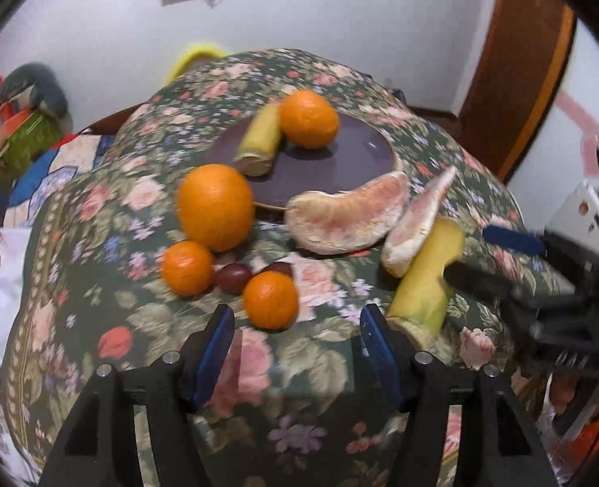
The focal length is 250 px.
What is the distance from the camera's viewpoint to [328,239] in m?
0.173

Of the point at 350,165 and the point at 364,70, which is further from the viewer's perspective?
the point at 364,70

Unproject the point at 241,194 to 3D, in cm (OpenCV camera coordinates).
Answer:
(-3.8, -3.2, 15.8)

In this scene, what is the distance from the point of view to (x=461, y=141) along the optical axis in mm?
1674

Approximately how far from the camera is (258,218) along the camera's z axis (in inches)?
7.95

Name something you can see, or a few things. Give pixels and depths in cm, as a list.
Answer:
- mandarin (271, 300): 13.3 cm

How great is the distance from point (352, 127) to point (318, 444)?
31.2cm

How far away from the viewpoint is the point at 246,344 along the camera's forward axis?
0.442 feet

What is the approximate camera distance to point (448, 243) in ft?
0.493

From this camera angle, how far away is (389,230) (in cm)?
18.0

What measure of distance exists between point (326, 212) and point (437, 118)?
234.7 centimetres

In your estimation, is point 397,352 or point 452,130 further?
point 452,130

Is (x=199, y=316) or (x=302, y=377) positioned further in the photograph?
(x=199, y=316)

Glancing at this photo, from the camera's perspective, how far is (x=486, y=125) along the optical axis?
1.430 metres

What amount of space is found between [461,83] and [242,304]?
252.3 centimetres

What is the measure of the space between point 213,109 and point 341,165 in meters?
0.322

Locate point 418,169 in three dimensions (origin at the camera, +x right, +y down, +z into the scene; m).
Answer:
(0.137, -0.086, 0.254)

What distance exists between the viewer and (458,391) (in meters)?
0.057
